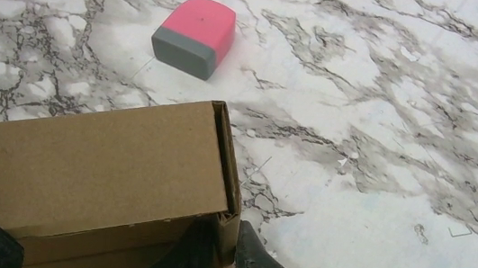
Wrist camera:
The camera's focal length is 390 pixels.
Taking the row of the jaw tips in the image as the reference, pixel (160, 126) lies above it.
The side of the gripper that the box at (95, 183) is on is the left.
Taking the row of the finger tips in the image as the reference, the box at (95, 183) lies above it.
